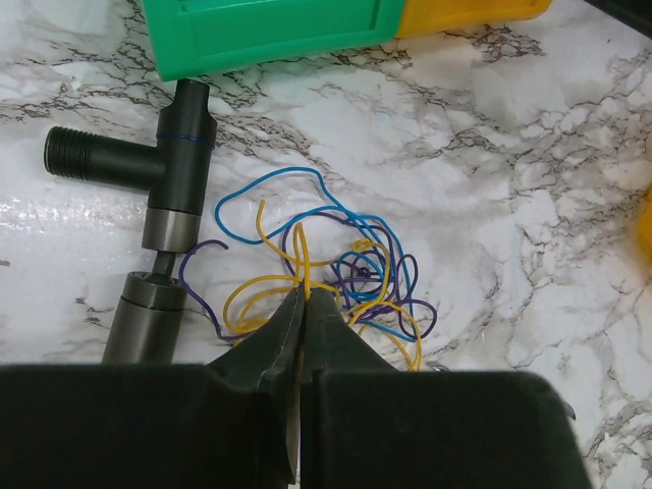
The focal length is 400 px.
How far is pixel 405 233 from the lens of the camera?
0.24m

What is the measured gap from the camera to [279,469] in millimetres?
69

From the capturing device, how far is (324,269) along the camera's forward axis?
0.22m

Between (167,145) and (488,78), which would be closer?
(167,145)

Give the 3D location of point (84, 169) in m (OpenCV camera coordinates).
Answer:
(-0.100, -0.033, 0.162)

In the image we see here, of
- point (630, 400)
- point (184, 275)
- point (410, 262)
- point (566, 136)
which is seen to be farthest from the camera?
point (630, 400)

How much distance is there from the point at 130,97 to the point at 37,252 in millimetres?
80

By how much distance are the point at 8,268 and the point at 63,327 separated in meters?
0.03

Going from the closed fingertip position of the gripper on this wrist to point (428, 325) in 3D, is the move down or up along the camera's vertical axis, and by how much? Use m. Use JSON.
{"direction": "down", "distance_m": 0.029}

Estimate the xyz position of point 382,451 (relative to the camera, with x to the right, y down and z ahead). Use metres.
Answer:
(0.004, 0.015, 0.029)

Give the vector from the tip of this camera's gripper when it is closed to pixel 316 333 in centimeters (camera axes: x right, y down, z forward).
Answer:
(0.3, 0.2, -5.1)

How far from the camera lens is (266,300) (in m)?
0.21

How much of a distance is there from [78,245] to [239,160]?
0.274 ft

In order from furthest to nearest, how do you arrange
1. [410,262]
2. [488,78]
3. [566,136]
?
[566,136]
[488,78]
[410,262]

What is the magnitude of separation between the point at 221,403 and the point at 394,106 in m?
0.23

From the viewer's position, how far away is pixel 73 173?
16.2cm

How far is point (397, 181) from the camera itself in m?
0.24

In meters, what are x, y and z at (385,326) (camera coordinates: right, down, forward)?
(0.034, 0.046, 0.239)

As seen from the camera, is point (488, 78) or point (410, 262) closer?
point (410, 262)

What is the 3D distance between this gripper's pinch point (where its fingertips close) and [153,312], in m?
0.07

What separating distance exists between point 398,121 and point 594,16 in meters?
0.21

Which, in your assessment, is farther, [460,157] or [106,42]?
[460,157]

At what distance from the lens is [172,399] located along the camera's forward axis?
0.03 m

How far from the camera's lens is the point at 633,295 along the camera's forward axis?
33.9 cm

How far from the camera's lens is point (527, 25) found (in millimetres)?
287

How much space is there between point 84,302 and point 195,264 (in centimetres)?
5.0

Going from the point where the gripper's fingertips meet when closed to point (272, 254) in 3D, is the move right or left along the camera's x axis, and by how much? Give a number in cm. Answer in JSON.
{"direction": "left", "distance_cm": 2.3}
